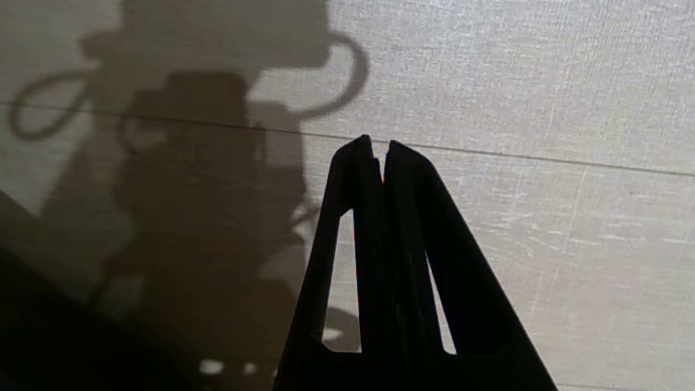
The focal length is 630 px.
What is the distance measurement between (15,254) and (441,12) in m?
0.371

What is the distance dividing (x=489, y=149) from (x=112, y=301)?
0.320 m

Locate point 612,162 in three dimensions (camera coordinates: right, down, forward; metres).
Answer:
(0.195, -0.025, 0.462)

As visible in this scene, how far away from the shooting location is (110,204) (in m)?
0.468

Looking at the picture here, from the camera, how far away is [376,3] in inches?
16.20

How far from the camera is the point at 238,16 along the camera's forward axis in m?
0.413

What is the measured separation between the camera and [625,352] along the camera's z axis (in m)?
0.534

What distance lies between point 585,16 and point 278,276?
0.292 meters

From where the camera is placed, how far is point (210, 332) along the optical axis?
1.695 ft

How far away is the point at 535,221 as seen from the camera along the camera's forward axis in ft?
1.575

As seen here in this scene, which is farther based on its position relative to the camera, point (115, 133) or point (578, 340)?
point (578, 340)

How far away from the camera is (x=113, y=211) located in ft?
1.544

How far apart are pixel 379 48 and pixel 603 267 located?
0.250 meters

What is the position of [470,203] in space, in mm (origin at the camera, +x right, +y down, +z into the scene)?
(92, 5, 471)

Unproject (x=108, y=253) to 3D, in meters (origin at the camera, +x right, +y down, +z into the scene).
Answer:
(-0.187, 0.045, 0.486)

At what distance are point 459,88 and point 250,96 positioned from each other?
14.6cm

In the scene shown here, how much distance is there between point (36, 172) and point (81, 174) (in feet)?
0.109

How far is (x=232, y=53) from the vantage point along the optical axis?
42.3 cm

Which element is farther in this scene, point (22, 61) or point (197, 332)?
point (197, 332)

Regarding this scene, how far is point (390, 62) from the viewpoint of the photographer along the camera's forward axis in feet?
1.404
